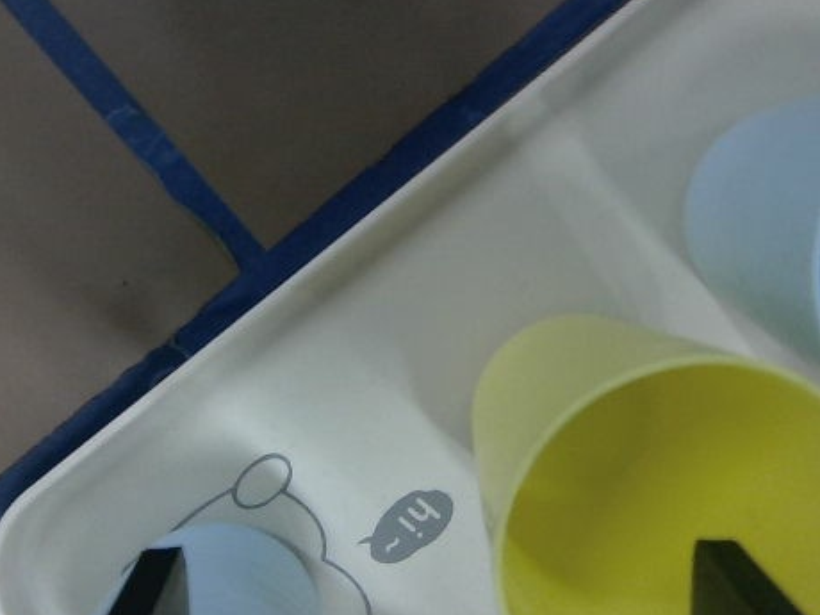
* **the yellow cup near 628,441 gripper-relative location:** 5.7 centimeters to the right; 0.2 centimeters up; 6.6 centimeters forward
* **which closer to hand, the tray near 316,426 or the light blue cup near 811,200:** The tray
